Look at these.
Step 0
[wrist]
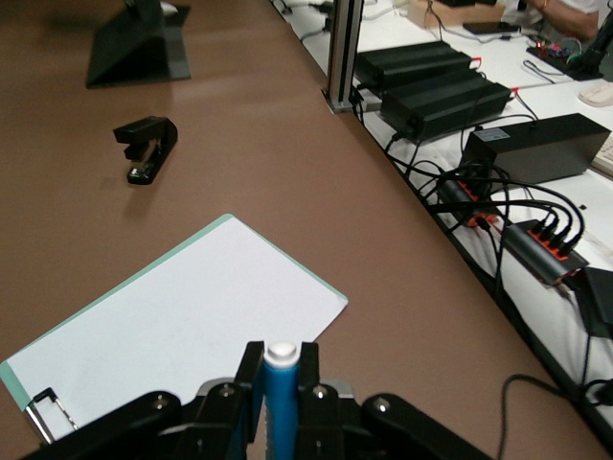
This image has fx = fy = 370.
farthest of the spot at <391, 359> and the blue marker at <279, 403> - The spot at <391, 359>.
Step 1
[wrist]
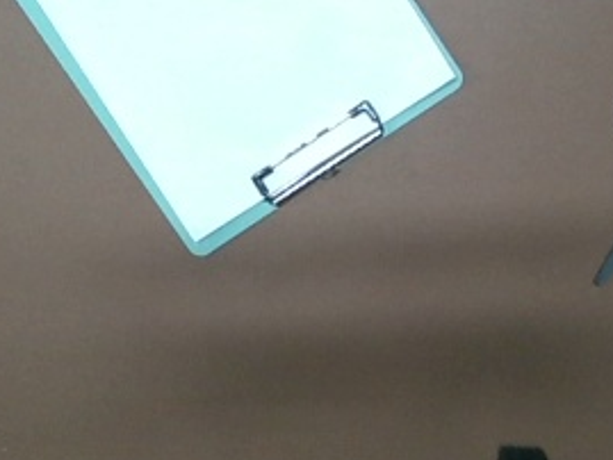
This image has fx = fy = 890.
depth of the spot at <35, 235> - 619 mm.
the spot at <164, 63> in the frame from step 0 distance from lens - 849 mm.
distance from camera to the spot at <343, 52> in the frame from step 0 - 685 mm.
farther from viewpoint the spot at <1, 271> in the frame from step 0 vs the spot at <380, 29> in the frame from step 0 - The spot at <380, 29> in the frame from step 0.
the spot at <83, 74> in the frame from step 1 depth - 594 mm.
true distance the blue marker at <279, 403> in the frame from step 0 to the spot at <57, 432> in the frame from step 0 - 306 mm.
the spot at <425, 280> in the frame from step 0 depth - 470 mm.
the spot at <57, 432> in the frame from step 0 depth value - 331 mm.
